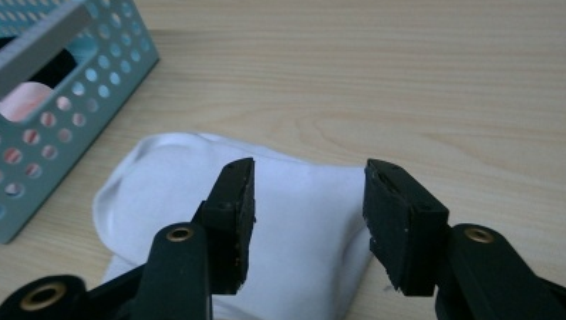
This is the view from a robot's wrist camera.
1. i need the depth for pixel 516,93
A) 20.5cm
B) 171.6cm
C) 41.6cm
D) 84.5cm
A) 20.5cm
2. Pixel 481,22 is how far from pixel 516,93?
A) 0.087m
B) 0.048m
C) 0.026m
A) 0.087m
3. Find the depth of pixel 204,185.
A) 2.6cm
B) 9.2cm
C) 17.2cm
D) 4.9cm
C) 17.2cm
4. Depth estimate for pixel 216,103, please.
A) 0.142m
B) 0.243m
B) 0.243m
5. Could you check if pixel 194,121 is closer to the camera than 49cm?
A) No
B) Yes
B) Yes
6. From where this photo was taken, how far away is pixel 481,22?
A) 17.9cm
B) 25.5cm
B) 25.5cm
